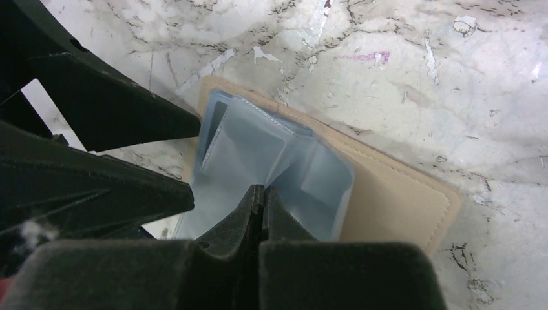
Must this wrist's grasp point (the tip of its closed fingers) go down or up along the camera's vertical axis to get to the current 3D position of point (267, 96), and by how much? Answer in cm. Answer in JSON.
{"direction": "up", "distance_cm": 5.4}

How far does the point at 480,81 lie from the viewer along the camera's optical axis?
0.374ft

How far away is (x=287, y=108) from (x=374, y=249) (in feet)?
0.44

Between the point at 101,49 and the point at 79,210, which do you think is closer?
the point at 79,210

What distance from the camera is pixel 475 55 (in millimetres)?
114

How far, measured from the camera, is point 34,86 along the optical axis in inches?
11.99

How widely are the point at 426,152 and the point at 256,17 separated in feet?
0.38

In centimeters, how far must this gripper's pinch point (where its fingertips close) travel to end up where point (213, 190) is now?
4.2

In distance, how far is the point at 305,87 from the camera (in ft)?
0.50

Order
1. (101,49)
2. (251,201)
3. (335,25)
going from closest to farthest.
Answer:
(251,201) → (335,25) → (101,49)

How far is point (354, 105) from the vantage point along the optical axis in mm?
141

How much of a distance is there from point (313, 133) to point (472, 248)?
0.09 metres

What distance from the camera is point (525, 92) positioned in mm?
108

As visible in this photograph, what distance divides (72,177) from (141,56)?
0.14 metres

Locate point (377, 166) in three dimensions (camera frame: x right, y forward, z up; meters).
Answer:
(0.051, 0.140, -0.005)

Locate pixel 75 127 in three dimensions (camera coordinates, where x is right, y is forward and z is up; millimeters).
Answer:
(-119, 165, 17)

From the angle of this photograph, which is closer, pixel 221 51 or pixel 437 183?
pixel 437 183

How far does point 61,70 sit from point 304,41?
128 mm

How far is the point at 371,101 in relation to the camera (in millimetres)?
137

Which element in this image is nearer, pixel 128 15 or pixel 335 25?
pixel 335 25

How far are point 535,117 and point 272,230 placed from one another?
111 mm

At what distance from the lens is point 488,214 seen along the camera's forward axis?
0.12 meters

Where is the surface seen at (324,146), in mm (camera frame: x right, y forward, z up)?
(26, 151, 6)

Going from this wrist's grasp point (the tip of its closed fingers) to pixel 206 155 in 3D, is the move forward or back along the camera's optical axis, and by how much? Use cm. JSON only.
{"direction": "forward", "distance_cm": 2.2}

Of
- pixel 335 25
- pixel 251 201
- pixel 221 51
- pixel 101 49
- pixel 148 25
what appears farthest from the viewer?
pixel 101 49

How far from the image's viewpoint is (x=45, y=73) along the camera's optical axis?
0.471 feet

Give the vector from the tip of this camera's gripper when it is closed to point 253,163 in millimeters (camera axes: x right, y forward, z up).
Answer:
(-7, 8, 15)
